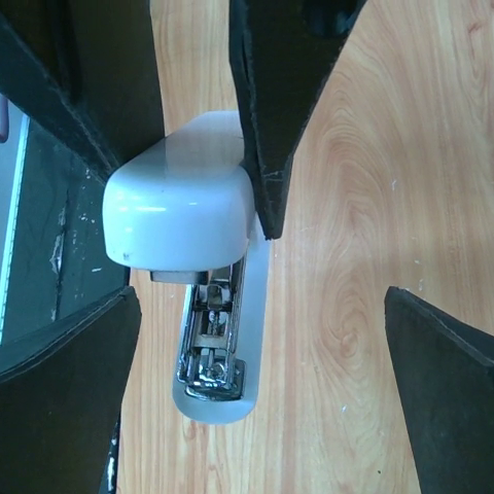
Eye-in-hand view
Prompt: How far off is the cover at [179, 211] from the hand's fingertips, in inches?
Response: 2.9

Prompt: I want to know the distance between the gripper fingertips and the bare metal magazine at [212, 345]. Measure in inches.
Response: 1.2

